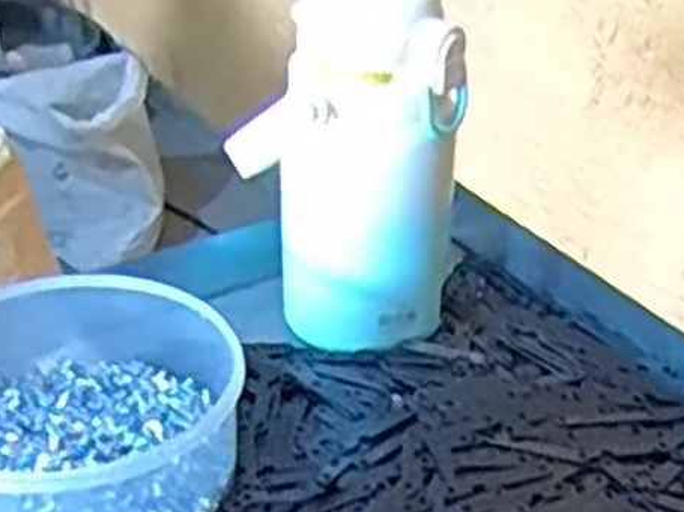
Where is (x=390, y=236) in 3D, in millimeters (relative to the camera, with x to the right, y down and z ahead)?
(25, -10, 614)

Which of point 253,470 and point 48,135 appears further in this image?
point 48,135

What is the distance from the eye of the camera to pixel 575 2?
66.66 inches

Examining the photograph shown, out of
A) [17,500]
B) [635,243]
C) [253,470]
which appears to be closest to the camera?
[17,500]

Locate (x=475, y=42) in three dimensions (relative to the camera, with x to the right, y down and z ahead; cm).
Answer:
(21.0, -33.3, 188.4)

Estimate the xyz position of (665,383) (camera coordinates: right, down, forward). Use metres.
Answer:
(0.166, 0.065, 0.605)

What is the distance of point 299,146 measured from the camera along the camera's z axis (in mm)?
610

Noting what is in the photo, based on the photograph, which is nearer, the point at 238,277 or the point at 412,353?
the point at 412,353

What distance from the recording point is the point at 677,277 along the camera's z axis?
5.365ft

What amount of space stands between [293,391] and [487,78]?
1.36 meters

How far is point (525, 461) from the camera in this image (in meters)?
0.54

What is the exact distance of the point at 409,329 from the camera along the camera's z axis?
2.112 ft

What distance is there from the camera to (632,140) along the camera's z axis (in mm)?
1635

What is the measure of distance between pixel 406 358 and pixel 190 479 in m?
0.15

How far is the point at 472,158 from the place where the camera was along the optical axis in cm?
199.2

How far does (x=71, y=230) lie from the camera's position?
8.121 ft

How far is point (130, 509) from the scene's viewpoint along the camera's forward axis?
514 millimetres

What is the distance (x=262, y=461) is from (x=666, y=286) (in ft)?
3.94

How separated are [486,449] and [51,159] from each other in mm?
1933

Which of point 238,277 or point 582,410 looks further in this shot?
point 238,277

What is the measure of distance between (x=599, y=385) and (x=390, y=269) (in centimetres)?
12.3

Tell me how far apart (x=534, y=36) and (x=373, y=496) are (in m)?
1.36

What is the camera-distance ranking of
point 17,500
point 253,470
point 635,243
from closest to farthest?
point 17,500
point 253,470
point 635,243
